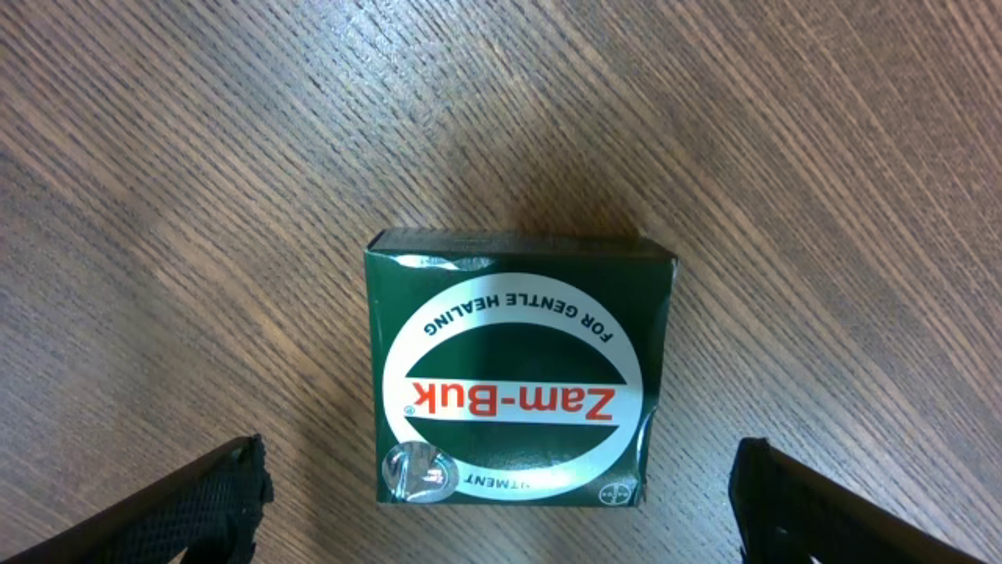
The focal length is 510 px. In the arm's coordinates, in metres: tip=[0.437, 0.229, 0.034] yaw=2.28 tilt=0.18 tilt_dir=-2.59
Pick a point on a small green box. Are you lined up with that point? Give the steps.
Small green box: at (520, 318)
Going straight down, the gripper lands at: (496, 413)
Gap right in the picture ≈ 0.004 m
Gap up in the picture ≈ 0.022 m
Picture right, in the arm's axes = (cos(yaw), sin(yaw)) = (cos(2.28), sin(2.28)) = (-0.651, 0.759)
Picture up, in the arm's axes = (-sin(yaw), cos(yaw)) = (-0.759, -0.651)
Move = gap right × picture right + gap up × picture up = 0.004 × (-0.651, 0.759) + 0.022 × (-0.759, -0.651) = (-0.019, -0.011) m
Target = tip + move = (0.437, 0.229) + (-0.019, -0.011) = (0.418, 0.218) m
Distance to move = √((-0.019)² + (-0.011)²) = 0.022 m
Lined up (within 0.02 m)? 0.022 ≥ 0.02, so no
